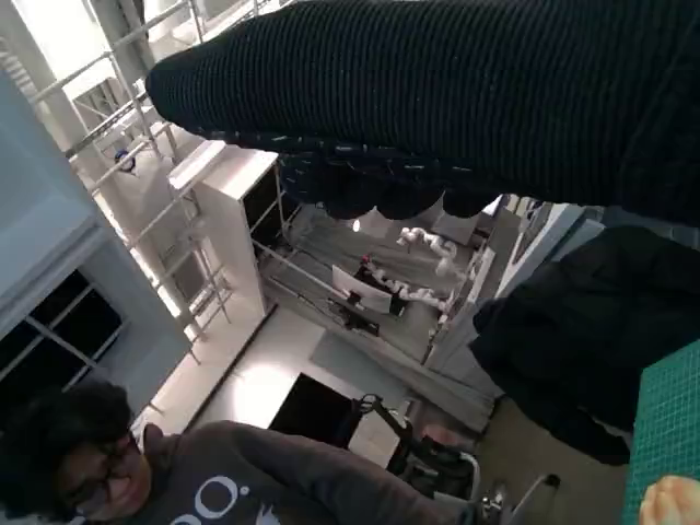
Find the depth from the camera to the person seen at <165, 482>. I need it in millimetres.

Approximately 657 mm.

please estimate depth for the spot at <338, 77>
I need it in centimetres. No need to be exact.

Maybe 8 cm.

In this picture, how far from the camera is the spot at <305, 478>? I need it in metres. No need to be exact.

Around 0.65 m.

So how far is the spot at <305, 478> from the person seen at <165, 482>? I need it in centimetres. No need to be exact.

The distance is about 21 cm.

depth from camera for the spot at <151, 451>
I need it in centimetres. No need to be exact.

That's 68 cm.

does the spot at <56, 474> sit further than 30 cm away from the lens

yes

